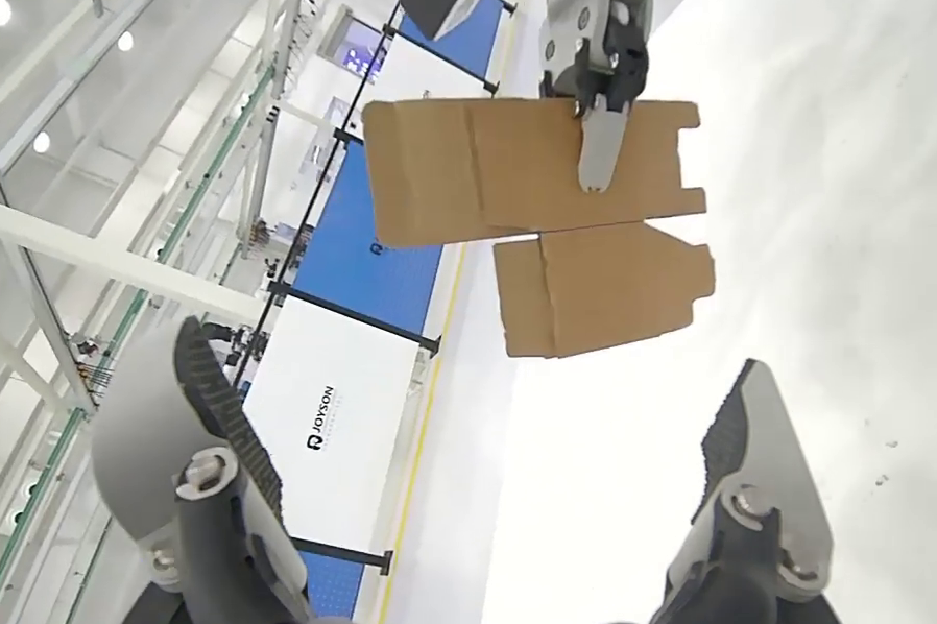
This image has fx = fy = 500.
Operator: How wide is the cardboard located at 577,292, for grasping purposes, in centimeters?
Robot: roughly 7.4 cm
